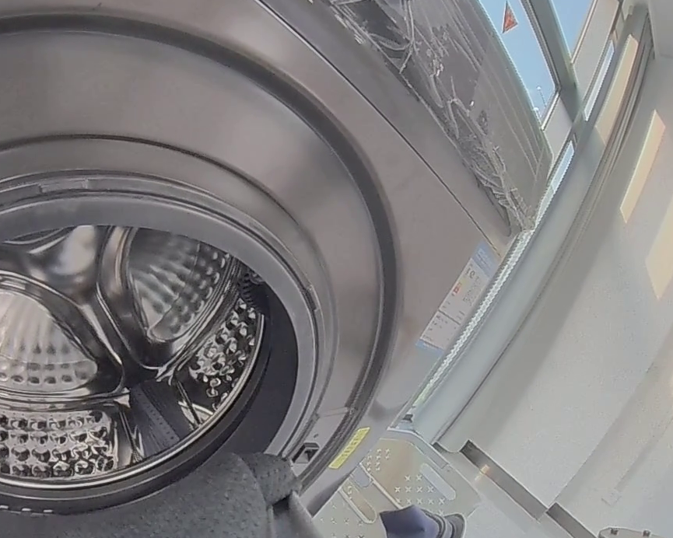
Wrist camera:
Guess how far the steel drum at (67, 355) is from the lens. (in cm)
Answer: 45.5 centimetres.
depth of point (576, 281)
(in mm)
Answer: 2142 millimetres.
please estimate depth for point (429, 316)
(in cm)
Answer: 36.4 centimetres.
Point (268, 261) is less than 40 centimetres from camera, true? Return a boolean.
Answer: True
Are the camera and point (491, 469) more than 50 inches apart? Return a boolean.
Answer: True
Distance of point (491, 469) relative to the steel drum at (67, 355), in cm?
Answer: 235.1 centimetres.
